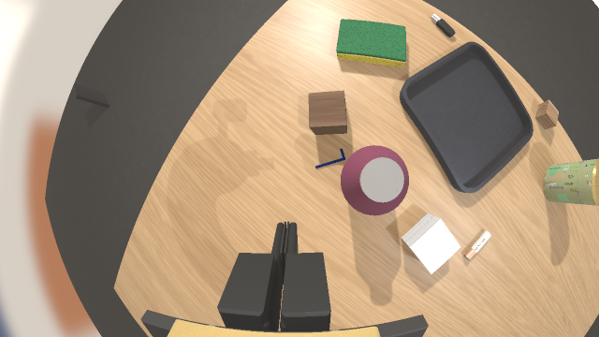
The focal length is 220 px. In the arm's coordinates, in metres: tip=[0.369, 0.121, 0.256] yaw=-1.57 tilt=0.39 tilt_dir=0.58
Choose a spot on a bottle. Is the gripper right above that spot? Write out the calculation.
Bottle: at (374, 180)
Spot straight below the gripper: (327, 204)
Offset right in the picture ≈ 0.052 m
Offset up in the picture ≈ 0.030 m
Picture right, in the arm's axes = (cos(yaw), sin(yaw)) = (cos(-1.57), sin(-1.57)) = (0.001, -1.000)
Picture up, in the arm's axes = (-sin(yaw), cos(yaw)) = (1.000, 0.001)
Move = offset right · picture right + offset up · picture up = 0.052 · (0.001, -1.000) + 0.030 · (1.000, 0.001) = (0.030, -0.052) m
Target = tip + move = (0.369, 0.121) + (0.030, -0.052) = (0.399, 0.069) m
Distance to move = √(0.030² + (-0.052)²) = 0.060 m
Lined up (within 0.02 m)? 0.060 ≥ 0.02, so no
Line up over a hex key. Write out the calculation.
Hex key: at (333, 161)
Spot straight below the gripper: (327, 204)
Offset right in the picture ≈ 0.012 m
Offset up in the picture ≈ 0.059 m
Picture right, in the arm's axes = (cos(yaw), sin(yaw)) = (cos(-1.57), sin(-1.57)) = (0.001, -1.000)
Picture up, in the arm's axes = (-sin(yaw), cos(yaw)) = (1.000, 0.001)
Move = offset right · picture right + offset up · picture up = 0.012 · (0.001, -1.000) + 0.059 · (1.000, 0.001) = (0.059, -0.012) m
Target = tip + move = (0.369, 0.121) + (0.059, -0.012) = (0.428, 0.109) m
Distance to move = √(0.059² + (-0.012)²) = 0.060 m
Lined up before moving (within 0.02 m)? 0.060 ≥ 0.02, so no
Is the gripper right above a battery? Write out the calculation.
Battery: at (477, 245)
Spot straight below the gripper: (327, 204)
Offset right in the picture ≈ 0.226 m
Offset up in the picture ≈ -0.073 m
Picture right, in the arm's axes = (cos(yaw), sin(yaw)) = (cos(-1.57), sin(-1.57)) = (0.001, -1.000)
Picture up, in the arm's axes = (-sin(yaw), cos(yaw)) = (1.000, 0.001)
Move = offset right · picture right + offset up · picture up = 0.226 · (0.001, -1.000) + (-0.073) · (1.000, 0.001) = (-0.073, -0.226) m
Target = tip + move = (0.369, 0.121) + (-0.073, -0.226) = (0.296, -0.105) m
Distance to move = √((-0.073)² + (-0.226)²) = 0.237 m
Lined up (within 0.02 m)? 0.237 ≥ 0.02, so no
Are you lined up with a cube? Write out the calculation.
Cube: at (327, 112)
Spot straight below the gripper: (327, 204)
Offset right in the picture ≈ 0.012 m
Offset up in the picture ≈ 0.115 m
Picture right, in the arm's axes = (cos(yaw), sin(yaw)) = (cos(-1.57), sin(-1.57)) = (0.001, -1.000)
Picture up, in the arm's axes = (-sin(yaw), cos(yaw)) = (1.000, 0.001)
Move = offset right · picture right + offset up · picture up = 0.012 · (0.001, -1.000) + 0.115 · (1.000, 0.001) = (0.115, -0.012) m
Target = tip + move = (0.369, 0.121) + (0.115, -0.012) = (0.484, 0.109) m
Distance to move = √(0.115² + (-0.012)²) = 0.116 m
Lined up (within 0.02 m)? 0.116 ≥ 0.02, so no
